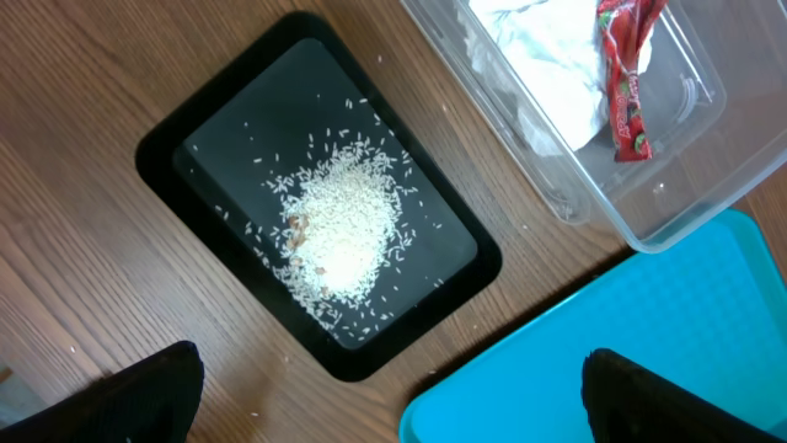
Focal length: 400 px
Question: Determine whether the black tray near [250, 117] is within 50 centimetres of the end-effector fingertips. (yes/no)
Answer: yes

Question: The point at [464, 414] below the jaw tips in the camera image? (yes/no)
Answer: yes

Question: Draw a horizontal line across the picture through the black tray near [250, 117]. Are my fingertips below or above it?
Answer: below

